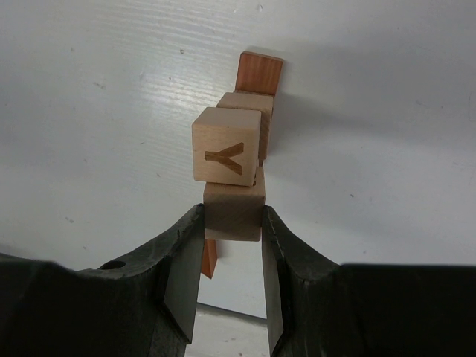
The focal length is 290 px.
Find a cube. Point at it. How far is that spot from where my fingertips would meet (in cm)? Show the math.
Where the fingertips would meet: pixel (233, 213), depth ≈ 14.9 cm
Cube: pixel (225, 134), depth ≈ 13.3 cm
Forward = object depth - fingertip depth = 13.3 - 14.9 = -1.6 cm
Right of the fingertips ≈ -0.3 cm
Down from the fingertips ≈ -3.8 cm
Straight-line distance = √(forward² + right² + down²) = √((-1.6)² + (-0.3)² + (-3.8)²) = 4.1 cm
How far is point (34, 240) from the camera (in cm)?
33.9
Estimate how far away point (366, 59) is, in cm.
20.5
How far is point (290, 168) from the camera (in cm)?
25.4
